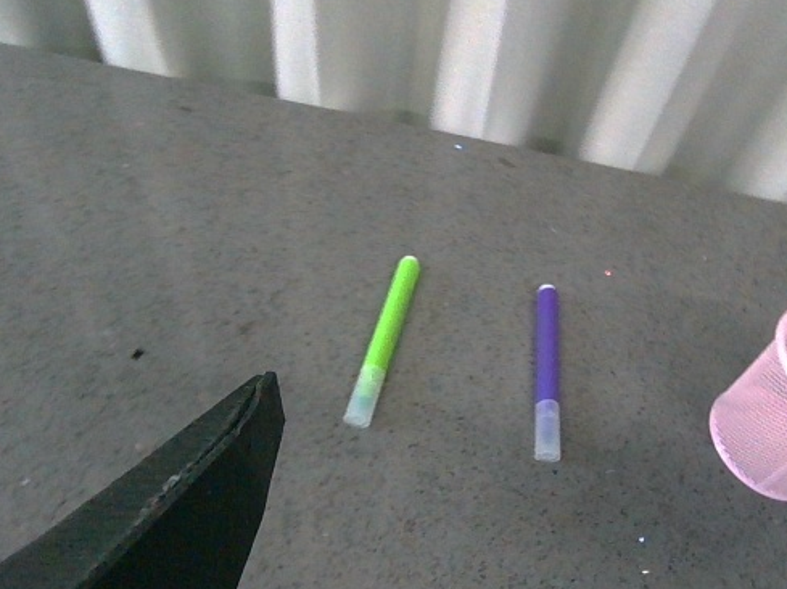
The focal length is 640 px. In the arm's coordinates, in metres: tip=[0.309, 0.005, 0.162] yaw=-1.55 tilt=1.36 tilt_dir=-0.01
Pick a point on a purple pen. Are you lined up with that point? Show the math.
Purple pen: at (546, 395)
Spot straight below the gripper: below the image
Offset right in the image ≈ 0.079 m
Offset up in the image ≈ 0.190 m
Image right, in the arm's axes = (cos(yaw), sin(yaw)) = (cos(-1.55), sin(-1.55)) = (0.021, -1.000)
Image up, in the arm's axes = (-sin(yaw), cos(yaw)) = (1.000, 0.021)
Move = offset right * image right + offset up * image up = 0.079 * (0.021, -1.000) + 0.190 * (1.000, 0.021) = (0.192, -0.075) m
New position = tip + move = (0.309, 0.005) + (0.192, -0.075) = (0.501, -0.070) m
Distance to move = sqrt(0.192^2 + (-0.075)^2) = 0.206 m
Lined up (within 0.02 m)? 0.206 >= 0.02, so no
